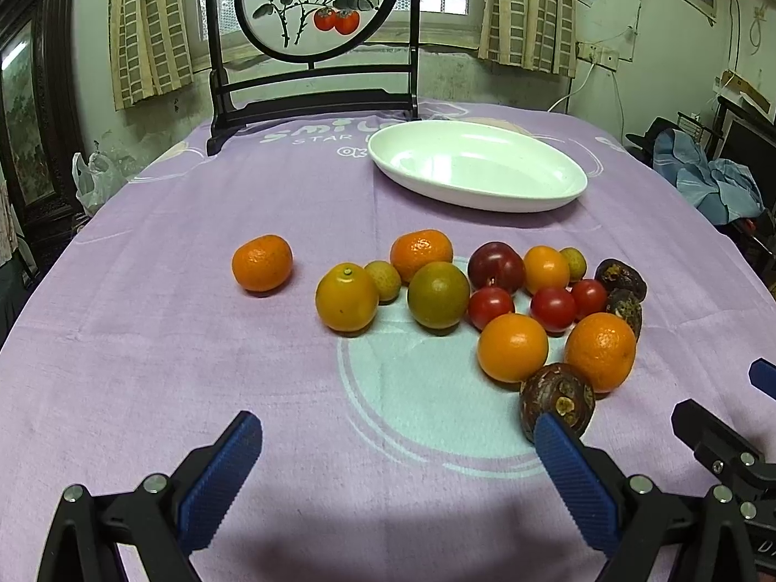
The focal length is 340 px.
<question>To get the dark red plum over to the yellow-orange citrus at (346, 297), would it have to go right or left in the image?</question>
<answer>left</answer>
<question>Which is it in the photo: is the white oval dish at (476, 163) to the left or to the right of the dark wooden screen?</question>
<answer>right</answer>
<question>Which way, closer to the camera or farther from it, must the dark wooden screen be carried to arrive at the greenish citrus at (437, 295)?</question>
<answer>closer</answer>
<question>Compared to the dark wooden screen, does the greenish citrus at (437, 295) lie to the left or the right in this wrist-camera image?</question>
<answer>right</answer>
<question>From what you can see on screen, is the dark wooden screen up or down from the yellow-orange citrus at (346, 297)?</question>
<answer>up</answer>
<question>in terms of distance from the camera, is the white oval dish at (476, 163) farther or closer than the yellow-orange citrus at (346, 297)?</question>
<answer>farther</answer>
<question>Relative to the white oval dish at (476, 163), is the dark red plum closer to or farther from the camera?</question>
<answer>closer</answer>
